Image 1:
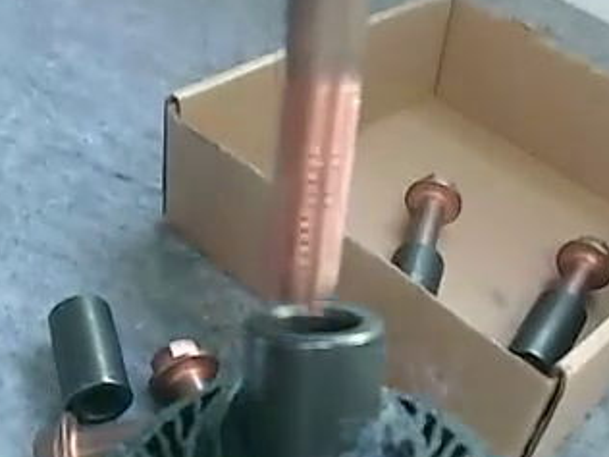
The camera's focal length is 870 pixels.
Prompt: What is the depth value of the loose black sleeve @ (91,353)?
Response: Roughly 9.4 inches from the viewpoint.

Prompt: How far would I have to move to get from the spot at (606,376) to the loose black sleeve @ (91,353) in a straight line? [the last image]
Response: I get 5.7 inches.

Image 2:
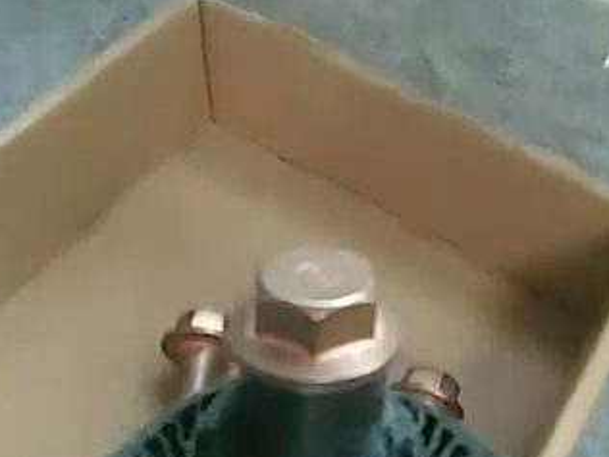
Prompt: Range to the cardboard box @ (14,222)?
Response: 9.1 inches, roughly.

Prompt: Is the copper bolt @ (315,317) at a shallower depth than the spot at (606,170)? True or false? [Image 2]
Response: true

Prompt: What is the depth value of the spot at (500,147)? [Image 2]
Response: That's 8.8 inches.

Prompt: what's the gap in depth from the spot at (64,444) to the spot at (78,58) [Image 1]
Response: Around 6.2 inches, I think.

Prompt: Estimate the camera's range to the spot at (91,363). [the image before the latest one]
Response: I'd estimate 9.3 inches.

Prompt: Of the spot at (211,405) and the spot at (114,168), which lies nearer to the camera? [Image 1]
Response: The spot at (211,405) is closer to the camera.

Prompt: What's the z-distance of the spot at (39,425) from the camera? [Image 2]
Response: The spot at (39,425) sits about 8.6 inches away.

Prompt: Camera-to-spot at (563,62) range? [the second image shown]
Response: Maybe 12.6 inches.

